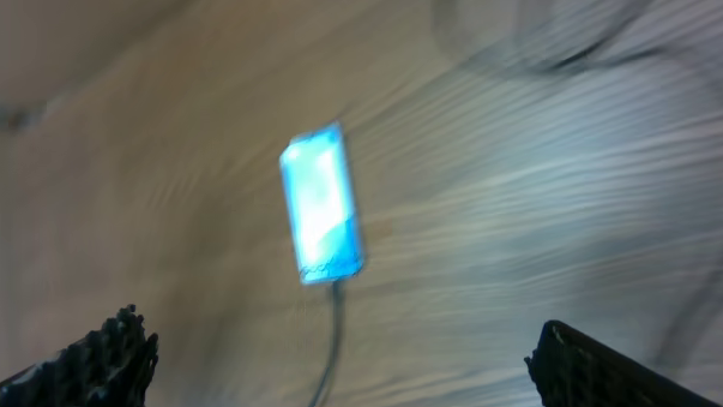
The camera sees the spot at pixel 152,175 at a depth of 58 centimeters.
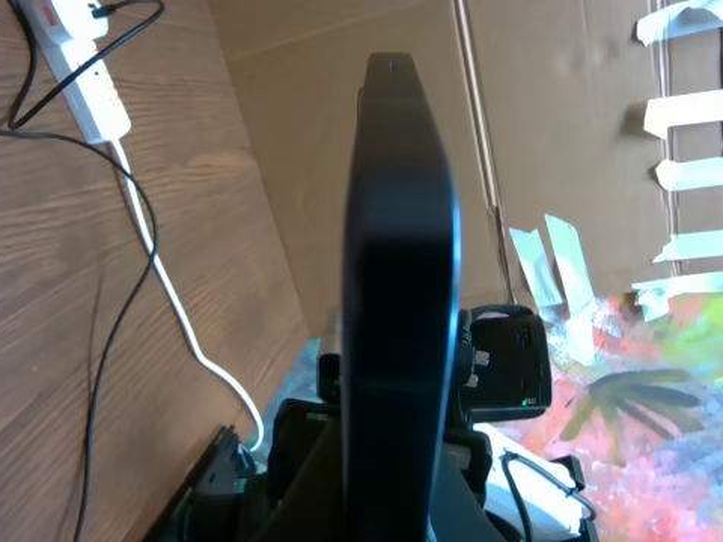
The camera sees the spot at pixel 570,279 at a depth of 96 centimeters.
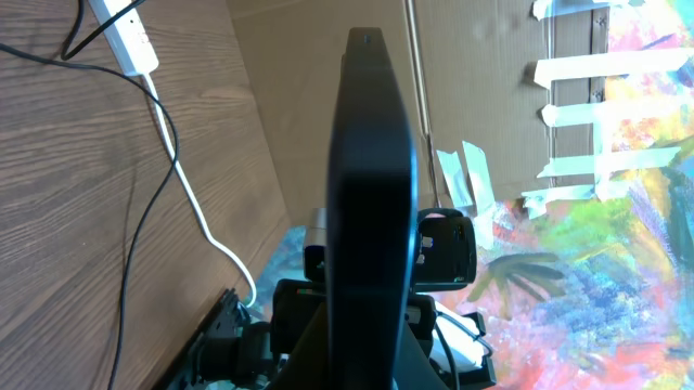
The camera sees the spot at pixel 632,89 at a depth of 84 centimeters.
